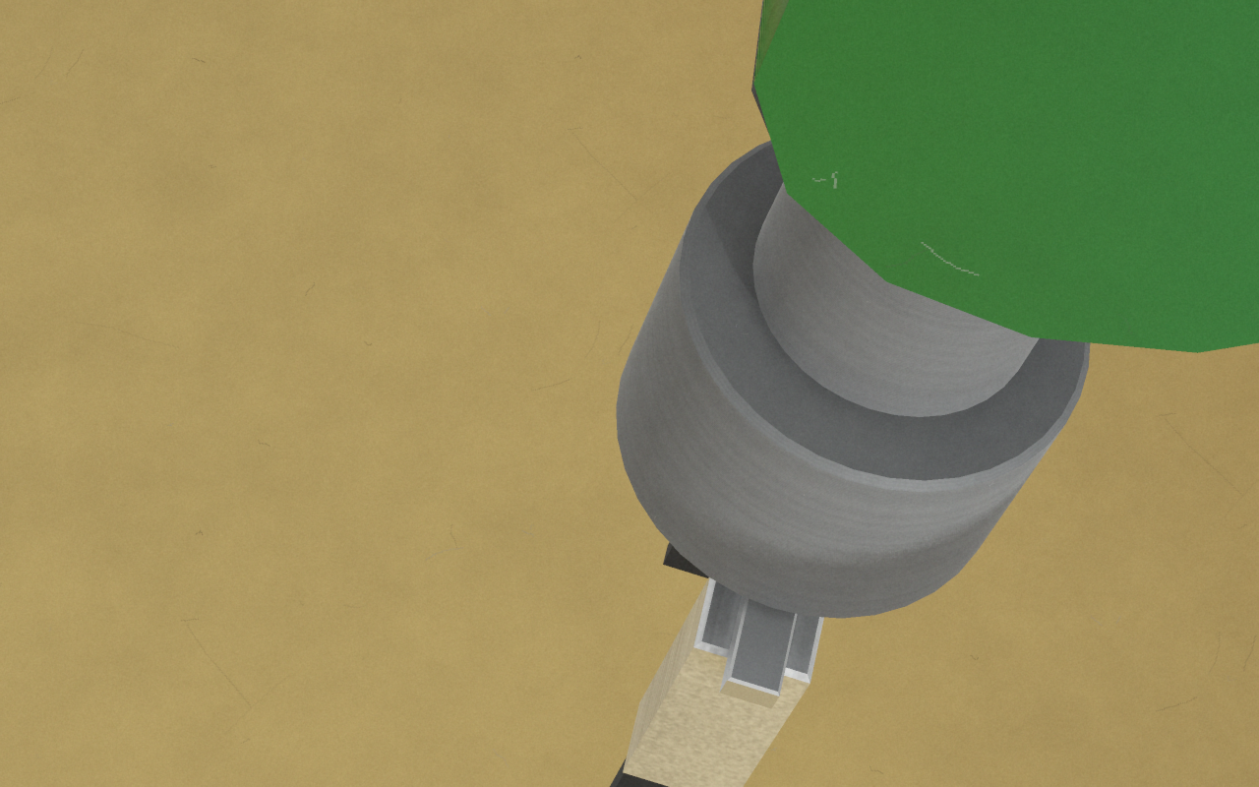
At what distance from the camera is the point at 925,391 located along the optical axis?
0.51m

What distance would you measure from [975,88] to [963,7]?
15 millimetres

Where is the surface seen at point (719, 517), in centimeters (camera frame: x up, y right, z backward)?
(-2.0, 1.5, -53.4)

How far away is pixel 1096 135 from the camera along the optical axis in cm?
39.6

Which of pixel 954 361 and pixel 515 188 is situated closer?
pixel 954 361

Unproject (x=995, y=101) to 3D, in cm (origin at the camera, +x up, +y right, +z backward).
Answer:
(3.5, 4.4, -39.3)

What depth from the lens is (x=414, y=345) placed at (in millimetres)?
1783

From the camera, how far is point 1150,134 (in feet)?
1.30

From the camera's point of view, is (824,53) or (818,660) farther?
(818,660)

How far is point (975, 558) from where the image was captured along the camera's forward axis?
1706 mm

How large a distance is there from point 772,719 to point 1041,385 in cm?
8.2

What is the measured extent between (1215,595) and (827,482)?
3.987ft

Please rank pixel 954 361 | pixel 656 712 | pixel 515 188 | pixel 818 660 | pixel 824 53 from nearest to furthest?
pixel 824 53
pixel 954 361
pixel 656 712
pixel 818 660
pixel 515 188

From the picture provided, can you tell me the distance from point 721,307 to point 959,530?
0.06 m

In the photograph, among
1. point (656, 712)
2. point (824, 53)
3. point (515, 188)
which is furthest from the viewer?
point (515, 188)

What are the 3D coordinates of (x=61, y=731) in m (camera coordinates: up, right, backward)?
(-0.172, -0.288, -1.656)

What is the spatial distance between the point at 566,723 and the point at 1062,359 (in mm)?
1144

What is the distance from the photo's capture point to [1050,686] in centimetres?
166.4

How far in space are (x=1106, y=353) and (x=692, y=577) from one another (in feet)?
0.87

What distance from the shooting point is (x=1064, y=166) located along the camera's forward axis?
40.2cm

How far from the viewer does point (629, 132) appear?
1863 mm

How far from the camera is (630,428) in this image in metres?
0.55
